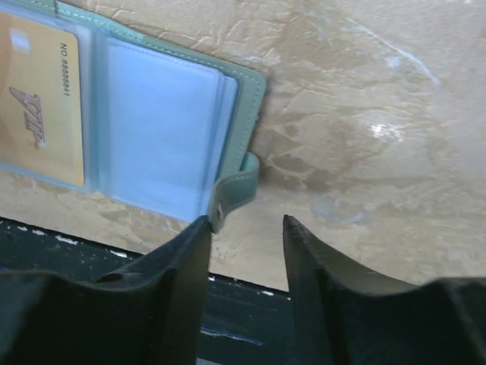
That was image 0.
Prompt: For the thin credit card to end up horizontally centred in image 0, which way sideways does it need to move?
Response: right

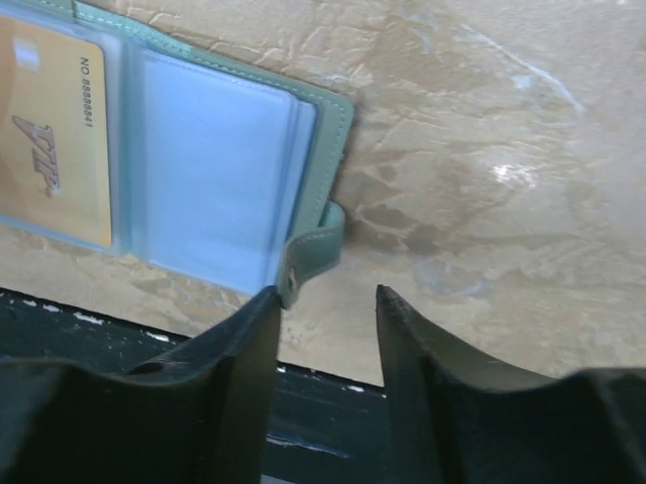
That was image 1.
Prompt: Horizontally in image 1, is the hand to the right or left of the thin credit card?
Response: right

